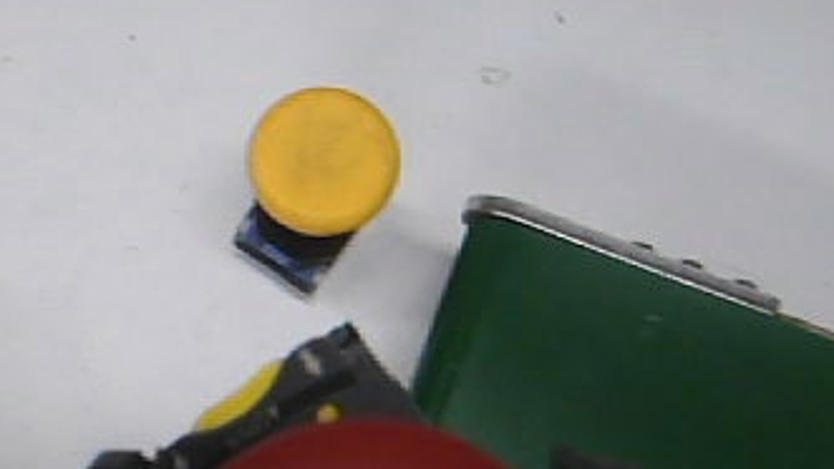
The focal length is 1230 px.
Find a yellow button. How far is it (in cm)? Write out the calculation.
Position in the image: (323, 152)
Edge pixels: (250, 162), (399, 162)
Size in pixels = 399 - 250 = 149 px
Physical size ~ 3.7 cm
Distance = focal length * physical size / size in pixels = 1230 * 3.7 / 149 = 30.5 cm
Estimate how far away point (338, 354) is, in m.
0.154
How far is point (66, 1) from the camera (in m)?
0.383
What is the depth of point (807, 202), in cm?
39.2
